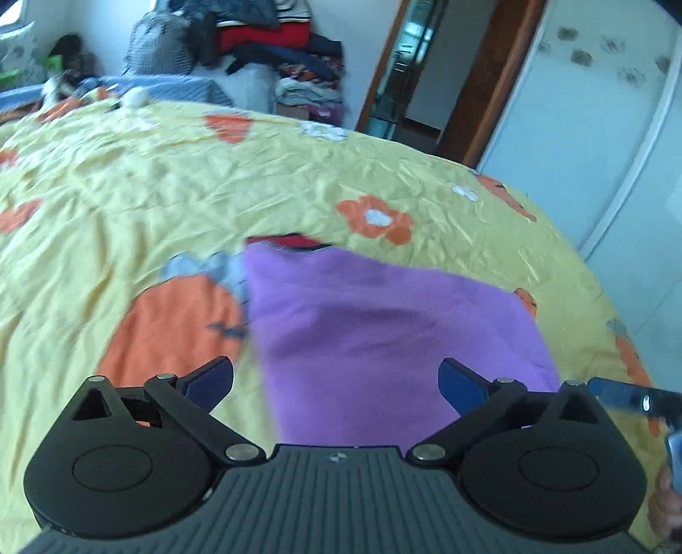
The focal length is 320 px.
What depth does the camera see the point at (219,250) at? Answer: 26.3 centimetres
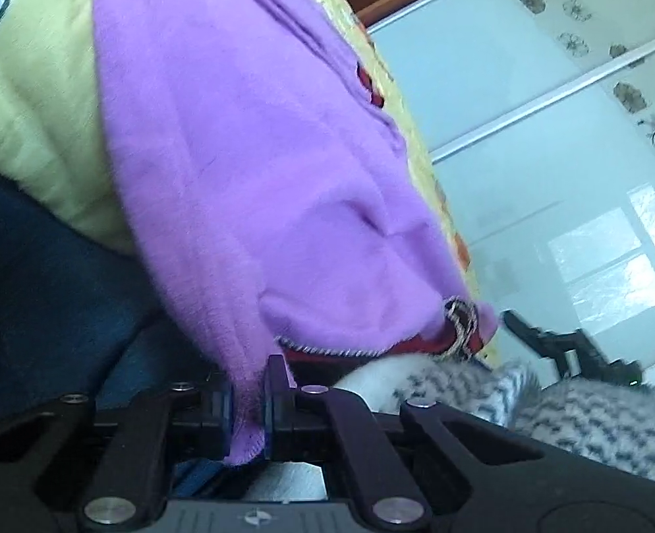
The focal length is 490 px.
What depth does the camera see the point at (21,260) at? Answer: 18.1 centimetres
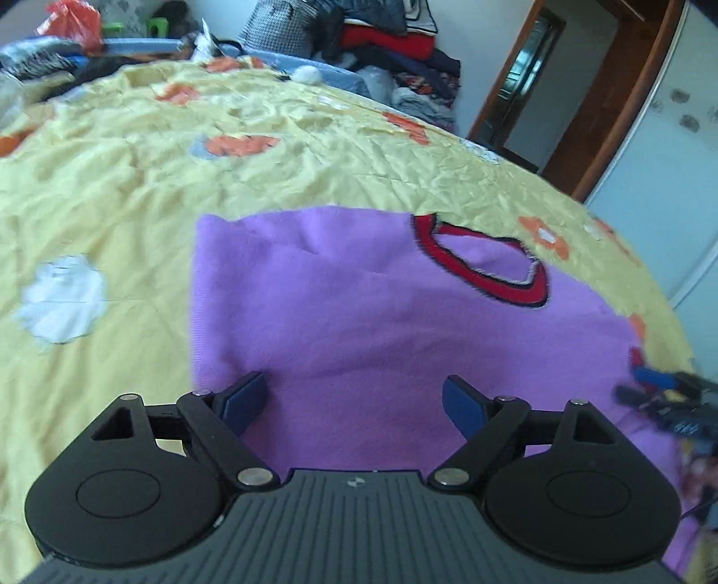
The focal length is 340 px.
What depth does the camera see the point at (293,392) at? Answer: 15.9 centimetres
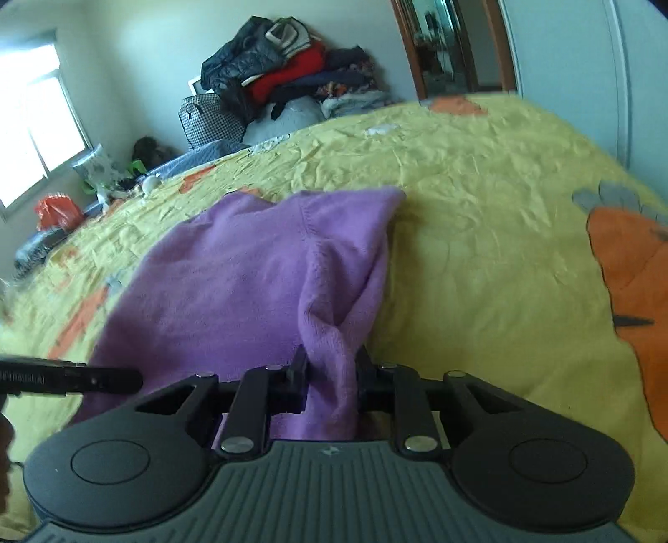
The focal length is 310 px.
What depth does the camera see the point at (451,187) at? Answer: 26.1 centimetres
